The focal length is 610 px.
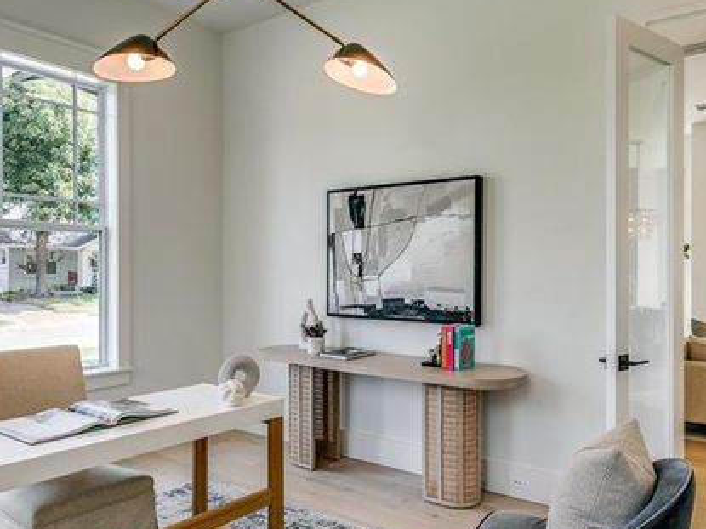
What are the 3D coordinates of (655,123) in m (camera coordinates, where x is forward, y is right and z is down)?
(2.87, 1.48, -0.68)

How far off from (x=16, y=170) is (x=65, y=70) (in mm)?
768

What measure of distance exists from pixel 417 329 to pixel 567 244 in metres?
1.18

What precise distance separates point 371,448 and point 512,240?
5.77 ft

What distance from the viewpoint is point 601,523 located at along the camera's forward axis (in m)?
1.59

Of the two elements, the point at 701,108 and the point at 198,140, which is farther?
the point at 701,108

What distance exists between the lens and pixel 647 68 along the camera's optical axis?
2859mm

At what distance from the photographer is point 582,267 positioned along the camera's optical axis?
3279 millimetres

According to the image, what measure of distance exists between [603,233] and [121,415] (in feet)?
8.12

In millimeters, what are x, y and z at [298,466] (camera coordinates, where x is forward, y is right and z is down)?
(4163, -347, 1368)

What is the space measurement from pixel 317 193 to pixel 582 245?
203cm

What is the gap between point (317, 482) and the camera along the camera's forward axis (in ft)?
12.7

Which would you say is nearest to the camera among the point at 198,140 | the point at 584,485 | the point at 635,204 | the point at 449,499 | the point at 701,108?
the point at 584,485

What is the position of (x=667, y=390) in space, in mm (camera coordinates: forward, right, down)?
(2805, 1507, 601)

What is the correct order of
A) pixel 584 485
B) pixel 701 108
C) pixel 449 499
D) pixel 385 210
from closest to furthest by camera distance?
pixel 584 485, pixel 449 499, pixel 385 210, pixel 701 108

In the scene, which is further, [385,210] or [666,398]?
[385,210]

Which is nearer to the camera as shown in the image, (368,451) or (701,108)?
(368,451)

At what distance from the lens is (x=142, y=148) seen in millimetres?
4652

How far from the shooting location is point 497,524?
2.03 metres

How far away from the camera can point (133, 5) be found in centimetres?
460

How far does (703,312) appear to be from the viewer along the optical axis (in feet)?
23.5

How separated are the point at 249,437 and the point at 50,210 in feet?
7.14

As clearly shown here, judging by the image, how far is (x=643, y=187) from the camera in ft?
9.31
